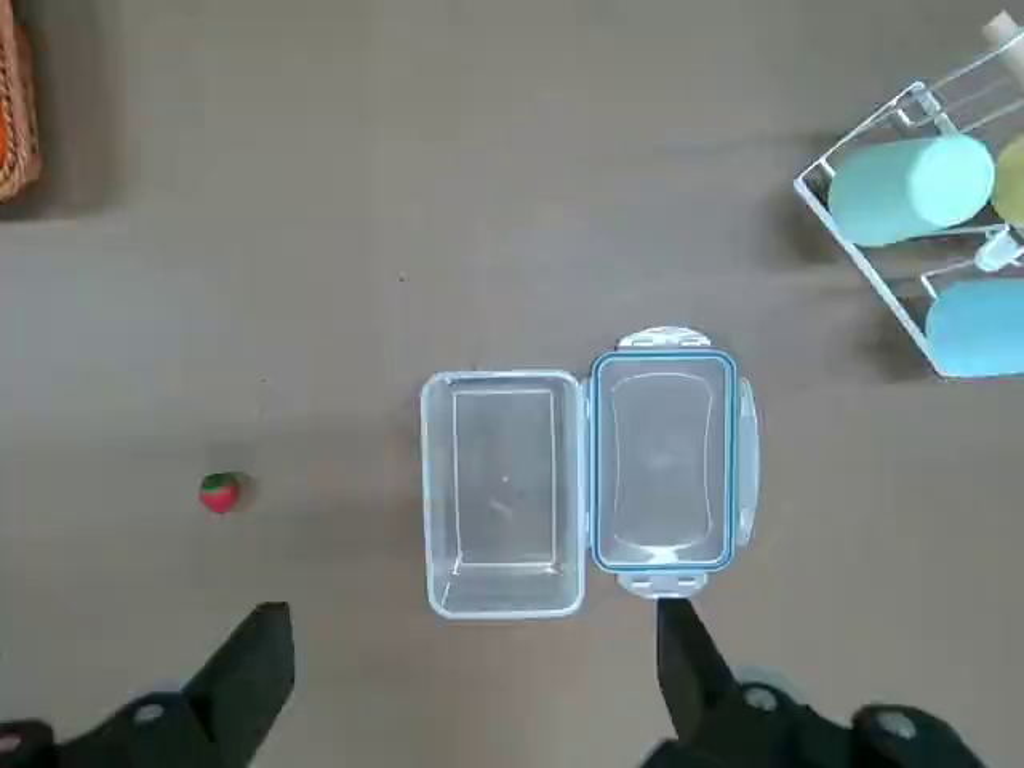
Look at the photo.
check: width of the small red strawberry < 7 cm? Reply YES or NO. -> YES
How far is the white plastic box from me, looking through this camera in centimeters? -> 56.3
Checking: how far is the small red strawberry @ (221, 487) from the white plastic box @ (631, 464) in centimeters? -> 36.6
